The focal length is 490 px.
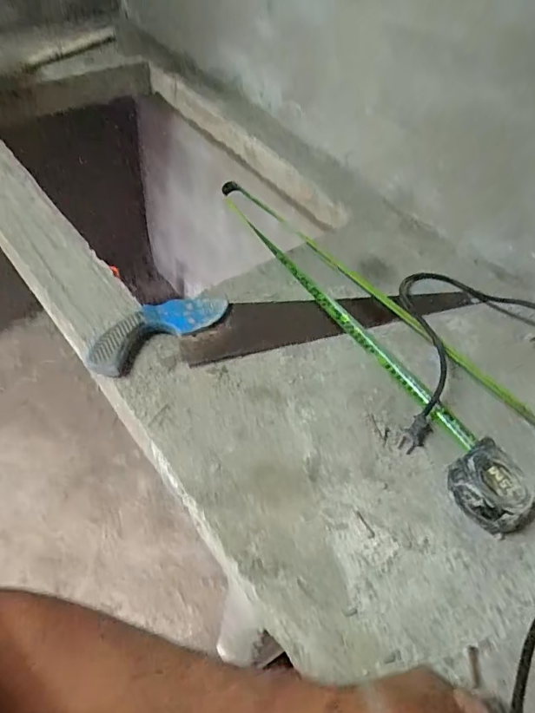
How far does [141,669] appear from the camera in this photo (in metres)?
0.291

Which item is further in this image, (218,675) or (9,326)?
(9,326)

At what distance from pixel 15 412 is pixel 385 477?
1.646 metres

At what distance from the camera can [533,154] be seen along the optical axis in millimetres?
678

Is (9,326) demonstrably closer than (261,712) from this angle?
No

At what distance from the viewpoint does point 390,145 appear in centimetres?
87.5

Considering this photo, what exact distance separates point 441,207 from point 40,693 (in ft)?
3.319

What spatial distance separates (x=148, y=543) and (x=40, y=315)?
3.399ft

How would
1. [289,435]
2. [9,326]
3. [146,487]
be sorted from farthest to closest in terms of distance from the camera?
1. [9,326]
2. [146,487]
3. [289,435]

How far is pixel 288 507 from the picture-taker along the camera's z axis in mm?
532

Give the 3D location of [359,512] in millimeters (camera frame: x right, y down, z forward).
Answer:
(101, 171, 536)

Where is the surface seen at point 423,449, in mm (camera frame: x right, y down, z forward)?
(189, 113, 593)

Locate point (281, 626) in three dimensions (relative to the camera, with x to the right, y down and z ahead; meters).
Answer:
(0.014, 0.257, 0.464)

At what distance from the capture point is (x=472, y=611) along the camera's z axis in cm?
48.8

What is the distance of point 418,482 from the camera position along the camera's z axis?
0.567 metres

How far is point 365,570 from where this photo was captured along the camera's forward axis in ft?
1.636

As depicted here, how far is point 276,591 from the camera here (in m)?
0.482

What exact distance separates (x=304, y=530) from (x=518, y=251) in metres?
0.562

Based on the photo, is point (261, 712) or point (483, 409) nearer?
point (261, 712)

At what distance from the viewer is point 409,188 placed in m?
0.960

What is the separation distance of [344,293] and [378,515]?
35.4 cm

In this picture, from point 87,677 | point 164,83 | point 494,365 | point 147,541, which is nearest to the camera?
point 87,677

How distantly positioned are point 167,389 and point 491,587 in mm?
419
